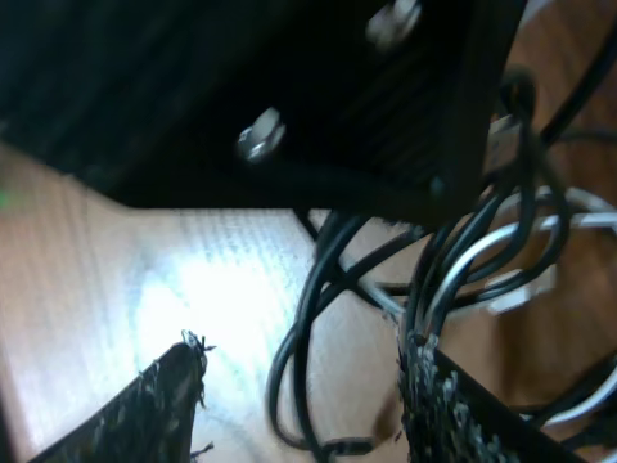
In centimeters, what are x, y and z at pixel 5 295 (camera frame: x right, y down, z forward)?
(-23.5, 4.9, 31.1)

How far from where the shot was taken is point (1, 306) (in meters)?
0.312

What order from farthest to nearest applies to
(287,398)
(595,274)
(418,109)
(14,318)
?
(14,318)
(287,398)
(595,274)
(418,109)

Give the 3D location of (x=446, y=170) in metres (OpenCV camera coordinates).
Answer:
(0.028, -0.012, 0.085)

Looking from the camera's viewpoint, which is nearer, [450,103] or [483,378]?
[450,103]

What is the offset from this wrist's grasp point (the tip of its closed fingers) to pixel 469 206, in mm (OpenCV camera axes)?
(43, -40, 6)

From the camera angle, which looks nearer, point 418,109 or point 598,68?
point 418,109

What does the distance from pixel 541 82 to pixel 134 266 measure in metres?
0.259

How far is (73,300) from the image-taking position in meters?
0.290

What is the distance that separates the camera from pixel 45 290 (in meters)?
0.298

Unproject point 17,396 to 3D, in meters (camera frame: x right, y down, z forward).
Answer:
(-0.219, 0.125, 0.302)

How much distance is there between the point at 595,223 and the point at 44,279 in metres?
0.347

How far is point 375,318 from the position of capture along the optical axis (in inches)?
8.87

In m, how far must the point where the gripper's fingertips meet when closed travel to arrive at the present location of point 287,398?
0.156

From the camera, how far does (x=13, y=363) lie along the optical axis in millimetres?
305

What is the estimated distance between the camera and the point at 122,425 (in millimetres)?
60

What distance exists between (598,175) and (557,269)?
1.86 inches

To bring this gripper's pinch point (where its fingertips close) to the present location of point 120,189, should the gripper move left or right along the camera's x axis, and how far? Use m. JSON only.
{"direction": "left", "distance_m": 0.018}

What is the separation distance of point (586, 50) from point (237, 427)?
10.67 inches

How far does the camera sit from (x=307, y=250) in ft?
0.782

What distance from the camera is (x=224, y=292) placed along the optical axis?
0.831ft

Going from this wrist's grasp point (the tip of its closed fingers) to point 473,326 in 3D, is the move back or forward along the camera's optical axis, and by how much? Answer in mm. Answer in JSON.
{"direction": "forward", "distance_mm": 116}

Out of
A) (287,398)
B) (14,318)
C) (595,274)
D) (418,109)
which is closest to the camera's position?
(418,109)

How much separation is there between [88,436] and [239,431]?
0.675 feet

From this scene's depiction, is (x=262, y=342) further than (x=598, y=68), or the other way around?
(x=262, y=342)

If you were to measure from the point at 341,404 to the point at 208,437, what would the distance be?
8.8 centimetres

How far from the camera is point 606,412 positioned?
7.16 inches
